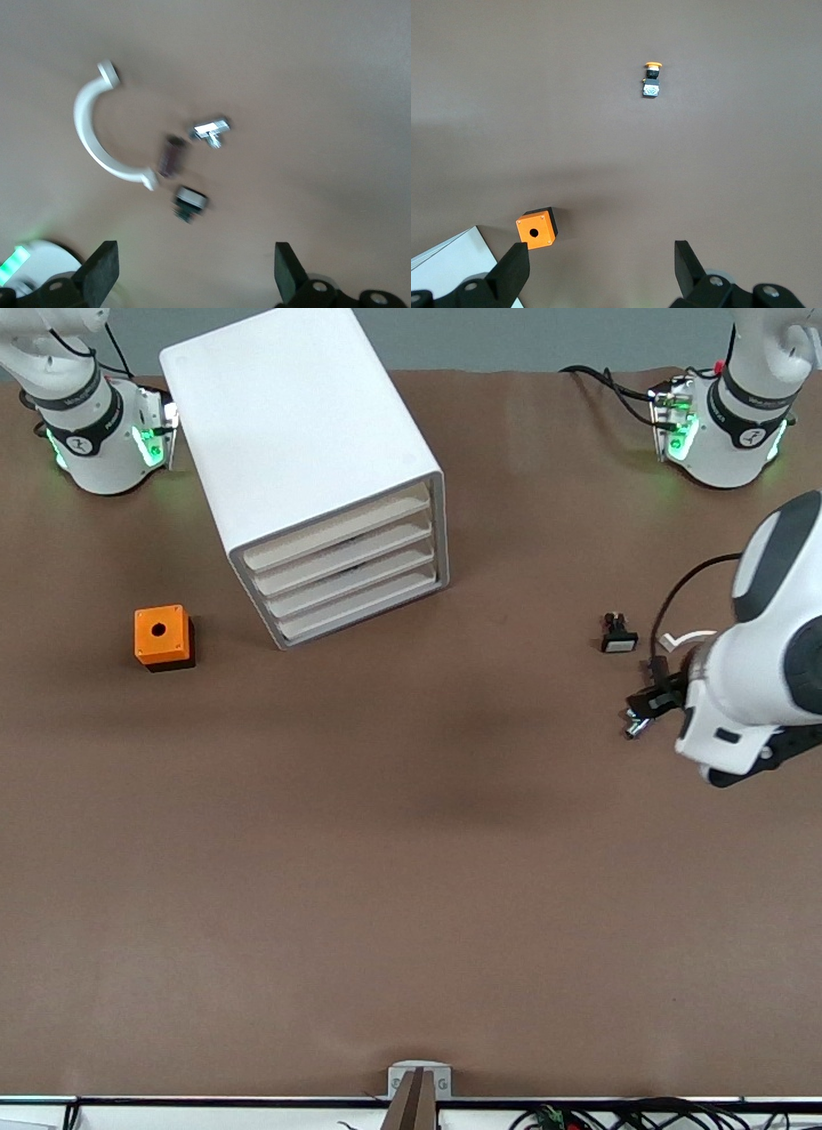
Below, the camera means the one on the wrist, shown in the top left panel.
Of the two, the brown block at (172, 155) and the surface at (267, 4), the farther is the brown block at (172, 155).
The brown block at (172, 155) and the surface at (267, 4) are 9.1 inches apart.
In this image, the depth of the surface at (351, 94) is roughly 12.7 inches.
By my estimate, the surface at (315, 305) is 3.7 inches from the camera.
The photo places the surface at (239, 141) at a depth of 15.1 inches.
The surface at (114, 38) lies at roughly 14.1 inches from the camera.
